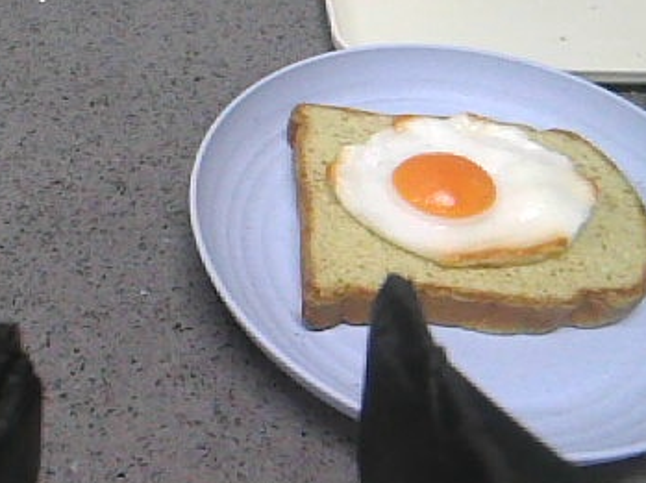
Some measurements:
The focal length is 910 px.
50 millimetres wide hole, the egg located at [461, 191] pass or not
Write 1 for yes and 0 for no.
Answer:
0
Depth of the egg located at [461, 191] from the viewer in millimeters?
Answer:
357
